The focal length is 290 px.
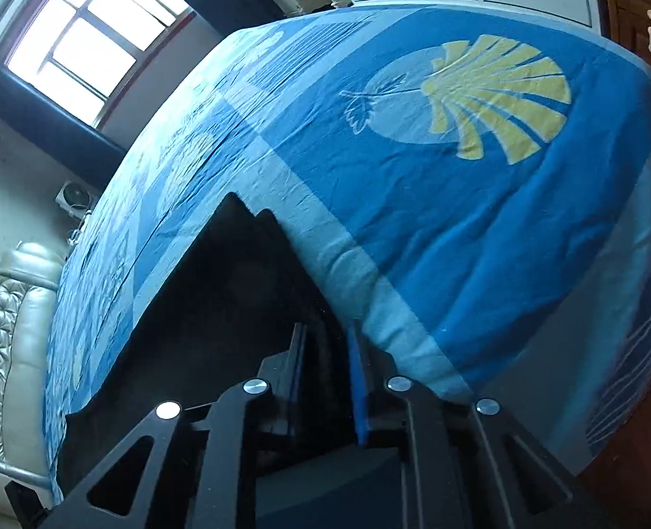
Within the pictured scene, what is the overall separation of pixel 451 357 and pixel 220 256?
151mm

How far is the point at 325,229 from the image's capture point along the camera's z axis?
0.165 m

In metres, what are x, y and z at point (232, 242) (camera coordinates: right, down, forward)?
(-0.061, -0.014, 0.182)

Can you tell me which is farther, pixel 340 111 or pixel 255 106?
pixel 255 106

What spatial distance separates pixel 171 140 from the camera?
1.499 ft

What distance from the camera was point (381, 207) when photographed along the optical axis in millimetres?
150

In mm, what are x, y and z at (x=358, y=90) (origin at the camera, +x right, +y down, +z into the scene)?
(27, -144, 205)

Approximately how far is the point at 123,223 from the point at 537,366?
1.829 ft

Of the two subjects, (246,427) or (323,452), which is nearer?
(246,427)

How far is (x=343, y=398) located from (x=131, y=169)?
0.846 metres

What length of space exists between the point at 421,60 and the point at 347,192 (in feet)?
0.462

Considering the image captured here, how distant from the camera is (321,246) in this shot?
0.161 meters

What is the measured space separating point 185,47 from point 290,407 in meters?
3.238

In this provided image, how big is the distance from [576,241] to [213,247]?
0.211 m

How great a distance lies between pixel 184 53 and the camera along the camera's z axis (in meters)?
2.039

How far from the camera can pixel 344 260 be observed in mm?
149

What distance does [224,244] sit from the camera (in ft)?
0.607

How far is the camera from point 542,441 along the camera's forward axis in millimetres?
73

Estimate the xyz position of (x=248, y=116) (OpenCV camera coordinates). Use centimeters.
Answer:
(-9.1, -17.2, 29.6)

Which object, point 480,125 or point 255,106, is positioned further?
point 255,106

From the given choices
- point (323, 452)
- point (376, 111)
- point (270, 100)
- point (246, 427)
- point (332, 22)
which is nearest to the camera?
point (246, 427)

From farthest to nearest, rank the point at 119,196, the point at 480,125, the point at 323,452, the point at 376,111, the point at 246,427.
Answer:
the point at 119,196, the point at 376,111, the point at 480,125, the point at 323,452, the point at 246,427

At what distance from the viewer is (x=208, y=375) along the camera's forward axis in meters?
0.163
